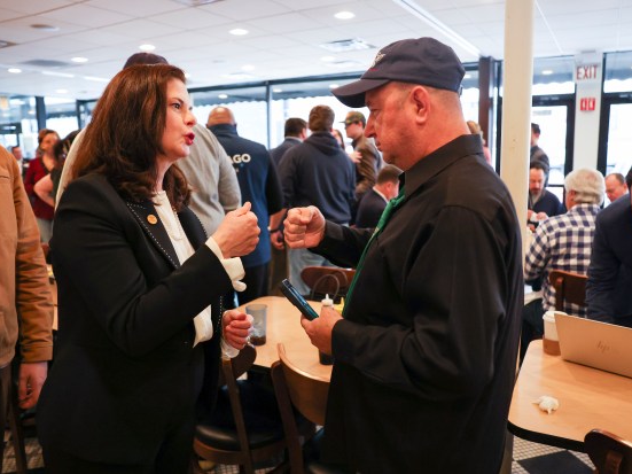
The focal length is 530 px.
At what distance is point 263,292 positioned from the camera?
380 cm

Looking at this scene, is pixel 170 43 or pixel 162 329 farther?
pixel 170 43

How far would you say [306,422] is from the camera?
2.08 metres

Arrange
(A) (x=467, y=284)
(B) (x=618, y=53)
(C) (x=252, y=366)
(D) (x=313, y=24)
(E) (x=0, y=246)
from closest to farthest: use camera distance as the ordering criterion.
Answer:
1. (A) (x=467, y=284)
2. (E) (x=0, y=246)
3. (C) (x=252, y=366)
4. (D) (x=313, y=24)
5. (B) (x=618, y=53)

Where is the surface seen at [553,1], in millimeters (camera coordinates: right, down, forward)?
(2305, -2283, 5162)

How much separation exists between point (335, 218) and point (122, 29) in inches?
151

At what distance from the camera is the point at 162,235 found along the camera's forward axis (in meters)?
1.29

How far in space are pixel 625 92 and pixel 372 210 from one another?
5.78 m

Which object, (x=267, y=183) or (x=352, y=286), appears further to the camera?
(x=267, y=183)

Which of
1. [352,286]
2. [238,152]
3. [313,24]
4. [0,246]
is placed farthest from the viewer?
[313,24]

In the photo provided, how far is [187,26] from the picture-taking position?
6189mm

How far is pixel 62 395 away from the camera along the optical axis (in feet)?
3.97

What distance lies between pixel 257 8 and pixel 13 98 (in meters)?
8.95

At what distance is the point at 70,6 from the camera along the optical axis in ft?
17.3

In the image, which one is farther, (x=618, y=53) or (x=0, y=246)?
(x=618, y=53)

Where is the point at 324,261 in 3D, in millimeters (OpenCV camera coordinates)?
(65, 194, 4289)

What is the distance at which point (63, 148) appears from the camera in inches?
161

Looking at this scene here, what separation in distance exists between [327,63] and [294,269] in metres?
5.34

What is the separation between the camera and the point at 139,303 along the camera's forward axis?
3.74ft

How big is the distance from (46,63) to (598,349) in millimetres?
8801

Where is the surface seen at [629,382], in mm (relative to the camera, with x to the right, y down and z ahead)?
(1057, 492, 1794)

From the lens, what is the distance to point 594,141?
778cm

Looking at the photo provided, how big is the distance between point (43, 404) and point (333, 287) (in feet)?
6.21
